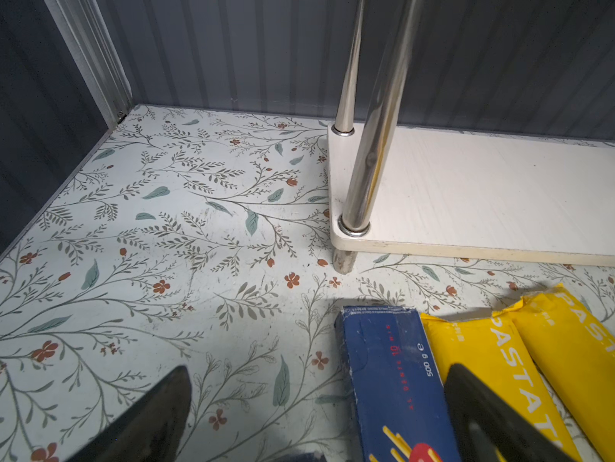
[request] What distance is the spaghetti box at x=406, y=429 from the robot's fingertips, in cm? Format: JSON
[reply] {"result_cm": 11.8}
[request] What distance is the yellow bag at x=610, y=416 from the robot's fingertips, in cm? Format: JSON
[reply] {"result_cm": 25.8}
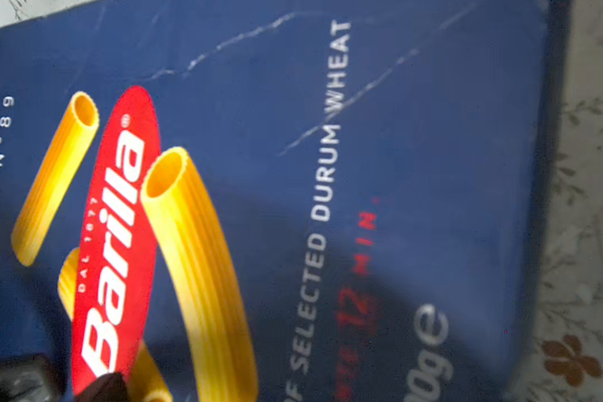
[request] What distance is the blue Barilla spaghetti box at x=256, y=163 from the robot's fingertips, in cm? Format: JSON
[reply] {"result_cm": 5.6}
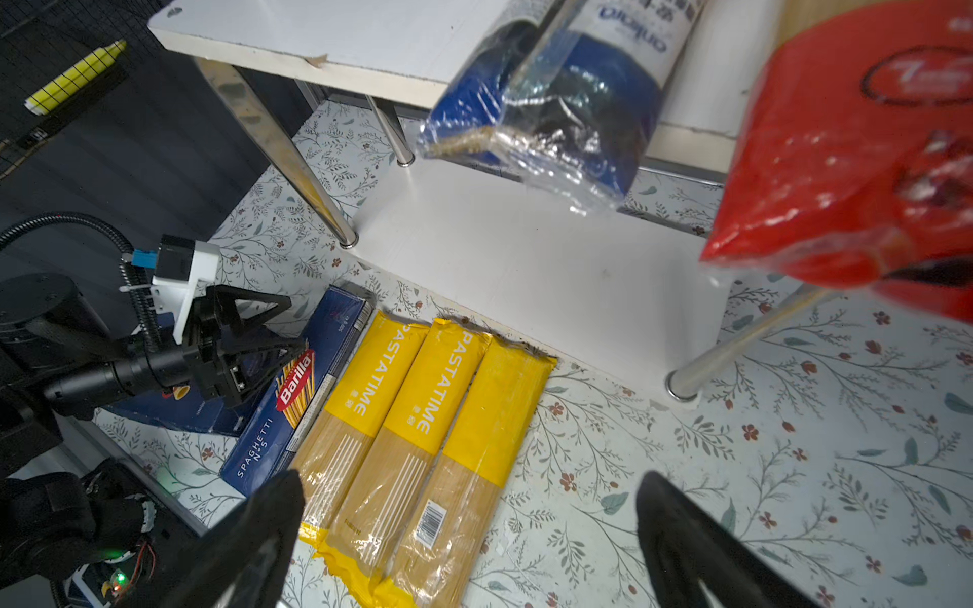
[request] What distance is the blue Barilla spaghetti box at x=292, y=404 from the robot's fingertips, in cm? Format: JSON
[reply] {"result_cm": 42.8}
